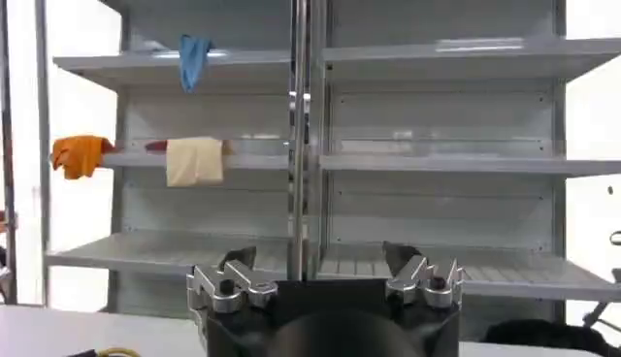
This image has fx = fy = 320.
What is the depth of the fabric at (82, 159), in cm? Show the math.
Actual span ≈ 13.8 cm
Edges: (82, 136), (82, 176)
Apparent span = 176 - 136 = 40 px
Depth = focal length · actual span / apparent span = 320 · 13.8 / 40 = 110.4 cm
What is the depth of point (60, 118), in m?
1.625
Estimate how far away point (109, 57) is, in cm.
113.1
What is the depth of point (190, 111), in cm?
145.6
